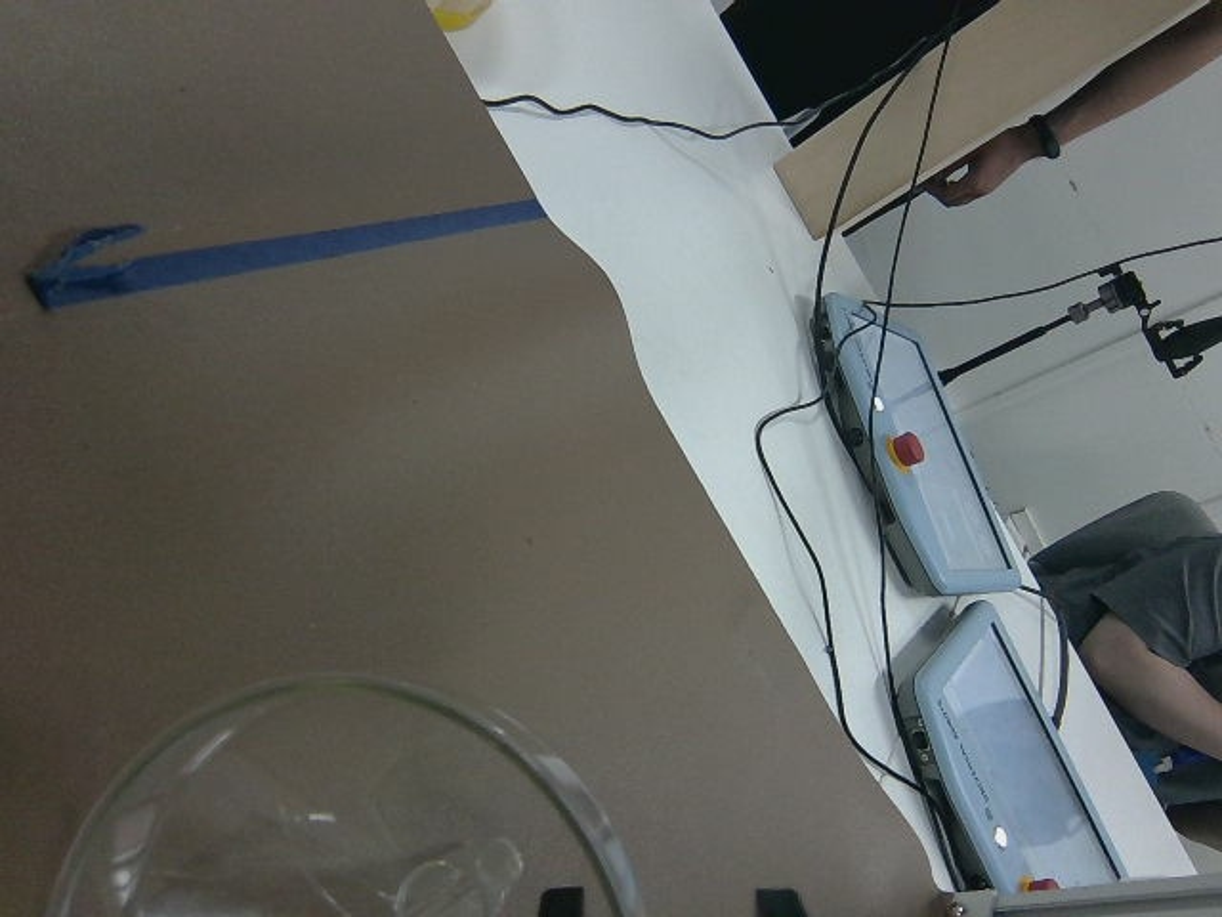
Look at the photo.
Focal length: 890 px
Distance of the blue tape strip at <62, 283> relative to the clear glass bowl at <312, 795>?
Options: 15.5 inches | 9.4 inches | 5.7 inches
5.7 inches
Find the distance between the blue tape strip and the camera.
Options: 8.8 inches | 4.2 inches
8.8 inches
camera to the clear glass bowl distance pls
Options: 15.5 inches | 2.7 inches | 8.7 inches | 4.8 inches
8.7 inches
